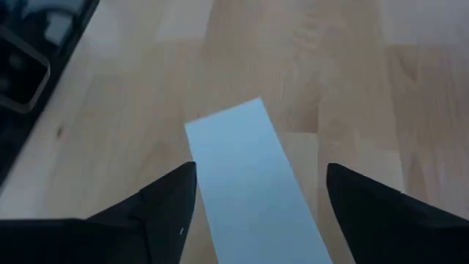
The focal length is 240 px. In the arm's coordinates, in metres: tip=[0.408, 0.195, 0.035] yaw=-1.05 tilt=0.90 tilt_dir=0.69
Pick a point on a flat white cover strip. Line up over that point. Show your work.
Flat white cover strip: at (249, 184)
Where the gripper would land: (264, 189)
Offset right in the image ≈ -0.008 m
Offset up in the image ≈ 0.004 m
Image right, in the arm's axes = (cos(yaw), sin(yaw)) = (cos(-1.05), sin(-1.05)) = (0.498, -0.867)
Image up, in the arm's axes = (-sin(yaw), cos(yaw)) = (0.867, 0.498)
Move = offset right × image right + offset up × image up = -0.008 × (0.498, -0.867) + 0.004 × (0.867, 0.498) = (-0.001, 0.009) m
Target = tip + move = (0.408, 0.195) + (-0.001, 0.009) = (0.407, 0.204) m
Distance to move = √((-0.001)² + 0.009²) = 0.009 m
Lined up already (within 0.02 m)? 0.009 < 0.02, so yes
